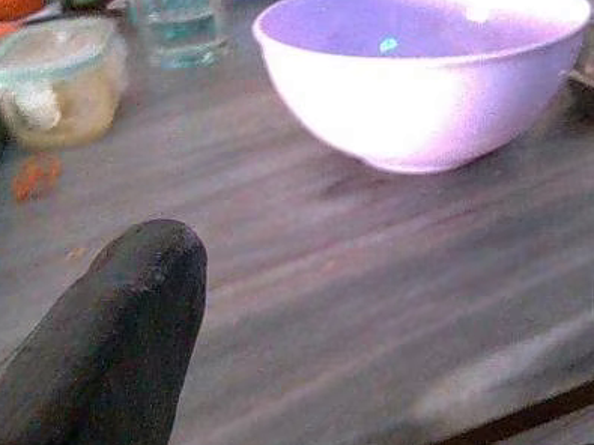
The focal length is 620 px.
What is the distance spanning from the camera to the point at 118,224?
25.9cm

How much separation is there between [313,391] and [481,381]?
0.153ft

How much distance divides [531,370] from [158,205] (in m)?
0.169

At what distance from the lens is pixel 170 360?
0.285ft

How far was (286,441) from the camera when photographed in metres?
0.157

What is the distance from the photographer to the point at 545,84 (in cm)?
21.7

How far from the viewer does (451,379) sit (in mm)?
164

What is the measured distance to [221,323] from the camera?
0.196 metres

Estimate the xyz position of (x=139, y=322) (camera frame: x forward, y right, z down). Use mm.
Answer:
(74, -18, 12)

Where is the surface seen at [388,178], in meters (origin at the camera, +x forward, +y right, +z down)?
(0.261, 0.040, -0.019)

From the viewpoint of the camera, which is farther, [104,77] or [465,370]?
[104,77]

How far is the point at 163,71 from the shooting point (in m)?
0.428

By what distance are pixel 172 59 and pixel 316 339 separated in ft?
0.987

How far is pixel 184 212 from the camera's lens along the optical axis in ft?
0.852

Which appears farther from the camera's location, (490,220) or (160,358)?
(490,220)

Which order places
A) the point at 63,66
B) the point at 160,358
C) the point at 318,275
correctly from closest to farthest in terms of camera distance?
the point at 160,358, the point at 318,275, the point at 63,66

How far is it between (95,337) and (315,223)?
6.85 inches

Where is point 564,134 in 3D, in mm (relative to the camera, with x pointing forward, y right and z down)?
(271, 124, -41)

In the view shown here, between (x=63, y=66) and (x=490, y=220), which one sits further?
(x=63, y=66)

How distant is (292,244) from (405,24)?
15.1 centimetres

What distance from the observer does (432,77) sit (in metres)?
0.201

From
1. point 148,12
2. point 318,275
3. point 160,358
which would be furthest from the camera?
point 148,12

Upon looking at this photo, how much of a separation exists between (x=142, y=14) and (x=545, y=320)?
349 millimetres
